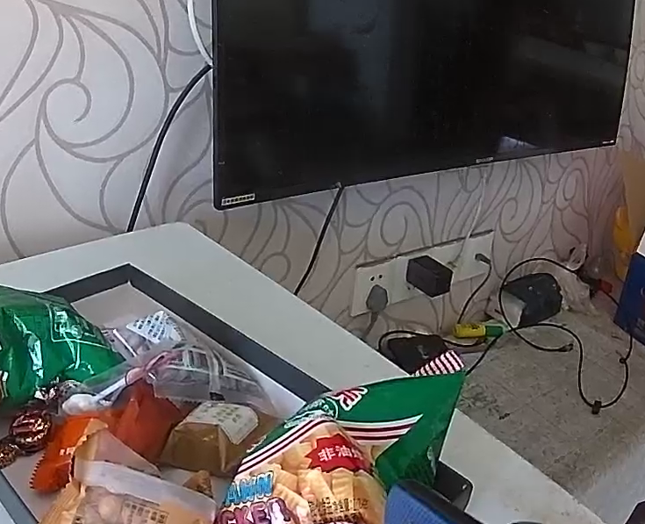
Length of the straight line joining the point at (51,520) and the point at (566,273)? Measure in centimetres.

127.0 cm

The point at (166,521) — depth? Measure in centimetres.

24.9 cm

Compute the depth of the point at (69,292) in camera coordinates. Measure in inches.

17.4 in

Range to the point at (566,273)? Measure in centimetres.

133.4 cm

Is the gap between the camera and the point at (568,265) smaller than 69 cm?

no

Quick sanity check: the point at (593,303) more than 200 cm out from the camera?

no

